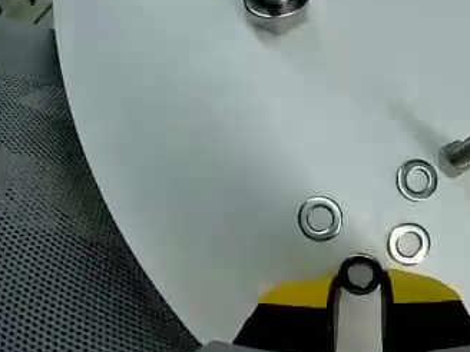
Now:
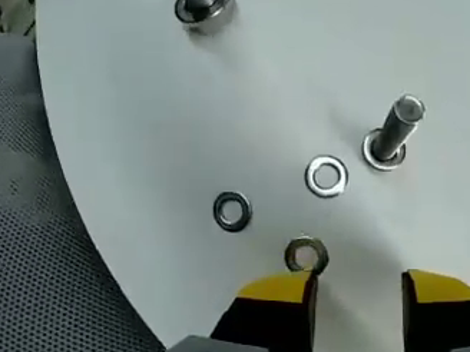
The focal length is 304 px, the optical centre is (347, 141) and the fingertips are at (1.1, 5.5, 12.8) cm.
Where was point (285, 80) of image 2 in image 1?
[366, 84]
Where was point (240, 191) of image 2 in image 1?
[328, 198]
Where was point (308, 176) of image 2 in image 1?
[400, 180]
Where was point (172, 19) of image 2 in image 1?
[236, 14]
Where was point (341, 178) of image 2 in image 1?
[430, 182]
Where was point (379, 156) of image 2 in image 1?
[456, 162]
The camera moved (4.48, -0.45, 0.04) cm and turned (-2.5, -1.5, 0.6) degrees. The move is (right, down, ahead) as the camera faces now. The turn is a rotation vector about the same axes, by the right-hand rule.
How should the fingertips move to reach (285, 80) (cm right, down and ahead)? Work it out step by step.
In image 1: (366, 84)
Lens distortion: small
Corrected for the turn = (366, 84) rotated by (2.5, 1.5, -0.6) degrees = (374, 70)
Disparity in x = 374 - 285 = 89 px
Pixels from centre = 374 - 347 = 27 px
Depth = (focal length · move right - pixels from centre · move ahead) / disparity = (304 · 4.48 - 27 · 0.04) / 89 = (1361.92 - 1.08) / 89 = 1360.84 / 89 = 15.3 cm
Right of the camera = (x - centre x) · depth / focal length = (285 - 347) · 15.3 / 304 = -3.1 cm
Down from the camera = (y - centre y) · depth / focal length = (80 - 141) · 15.3 / 304 = -3.1 cm
Offset = (right, down, depth) - fingertips = (-3.1, -3.1, 15.3) - (1.1, 5.5, 12.8) = (-4.2, -8.6, 2.5) cm
If I closed now, would that point be between the fingertips? no
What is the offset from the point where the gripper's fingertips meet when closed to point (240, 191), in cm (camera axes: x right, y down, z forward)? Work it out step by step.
In image 1: (328, 198)
Lens distortion: small
Corrected for the turn = (328, 198) rotated by (2.5, 1.5, -0.6) degrees = (337, 184)
Disparity in x = 337 - 240 = 97 px
Pixels from centre = 337 - 347 = -10 px
Depth = (focal length · move right - pixels from centre · move ahead) / disparity = (304 · 4.48 - (-10) · 0.04) / 97 = (1361.92 - (-0.4)) / 97 = 1362.32 / 97 = 14.0 cm
Right of the camera ≈ -5.2 cm
Down from the camera ≈ 2.4 cm
Offset = (right, down, depth) - fingertips = (-5.2, 2.4, 14.0) - (1.1, 5.5, 12.8) = (-6.3, -3.1, 1.2) cm
If I closed now, would that point be between the fingertips? no
